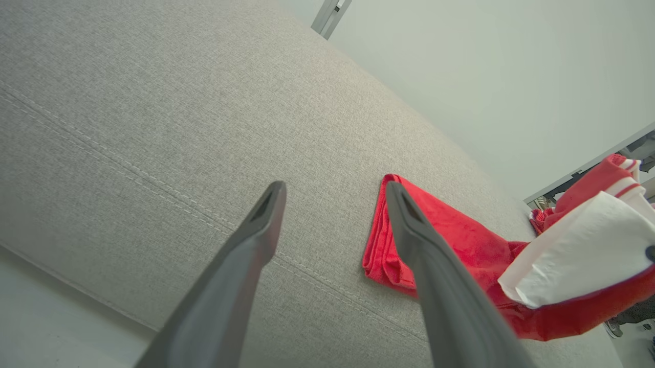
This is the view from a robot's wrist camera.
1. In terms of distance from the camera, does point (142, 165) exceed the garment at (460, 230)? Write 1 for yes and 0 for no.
0
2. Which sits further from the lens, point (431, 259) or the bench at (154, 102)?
The bench at (154, 102)
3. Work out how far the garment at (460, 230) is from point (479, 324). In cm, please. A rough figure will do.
24 centimetres
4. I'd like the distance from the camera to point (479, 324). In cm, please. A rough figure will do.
5 centimetres
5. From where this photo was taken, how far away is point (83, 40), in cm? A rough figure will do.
18 centimetres
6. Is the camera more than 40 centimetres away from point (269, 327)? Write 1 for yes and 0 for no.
0
